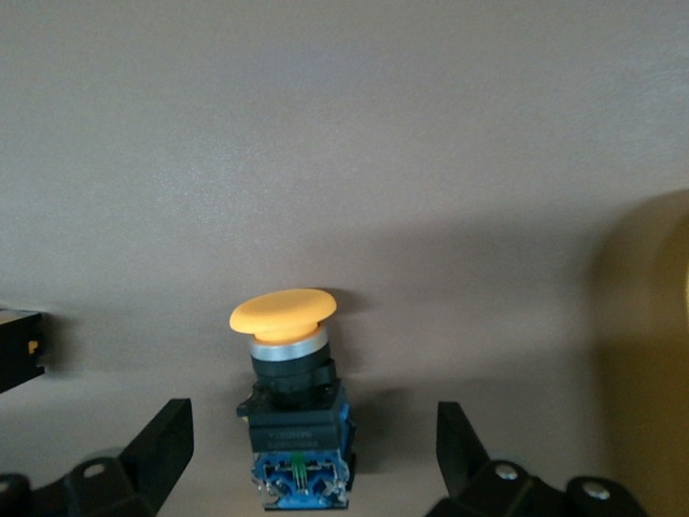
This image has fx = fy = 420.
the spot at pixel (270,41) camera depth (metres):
0.164
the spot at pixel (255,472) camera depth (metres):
0.152
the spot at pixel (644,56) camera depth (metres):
0.148
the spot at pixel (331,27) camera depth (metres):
0.161
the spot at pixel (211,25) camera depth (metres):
0.166
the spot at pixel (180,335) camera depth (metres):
0.182
